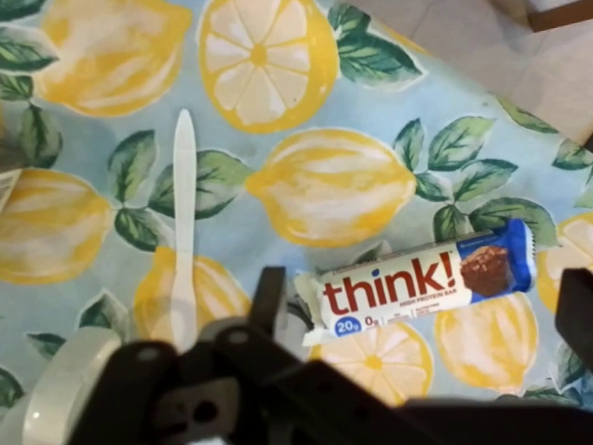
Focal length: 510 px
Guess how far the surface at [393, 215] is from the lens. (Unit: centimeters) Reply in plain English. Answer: Roughly 28.4 cm.
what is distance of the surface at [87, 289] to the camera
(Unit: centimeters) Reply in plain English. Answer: It's about 30.0 cm away.
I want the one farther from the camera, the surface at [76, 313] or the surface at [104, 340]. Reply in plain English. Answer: Farther: the surface at [76, 313]
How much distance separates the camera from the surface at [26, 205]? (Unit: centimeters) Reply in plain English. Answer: Depth: 28.8 cm.
